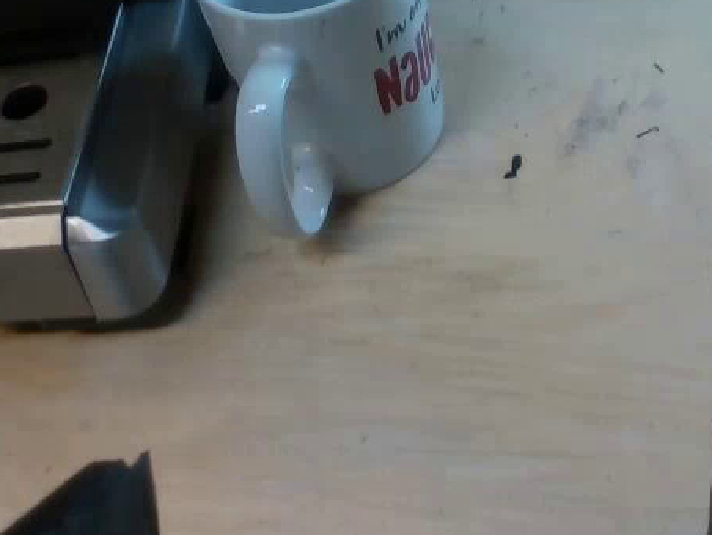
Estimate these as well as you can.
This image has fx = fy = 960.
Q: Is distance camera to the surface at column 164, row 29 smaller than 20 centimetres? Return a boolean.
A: false
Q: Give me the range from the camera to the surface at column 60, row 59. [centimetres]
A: 39.0 centimetres
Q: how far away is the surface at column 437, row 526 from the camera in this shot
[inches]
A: 11.9 inches
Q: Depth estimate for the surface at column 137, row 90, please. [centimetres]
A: 37.6 centimetres
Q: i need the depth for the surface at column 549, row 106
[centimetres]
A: 40.0 centimetres
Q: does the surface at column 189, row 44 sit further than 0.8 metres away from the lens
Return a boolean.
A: false
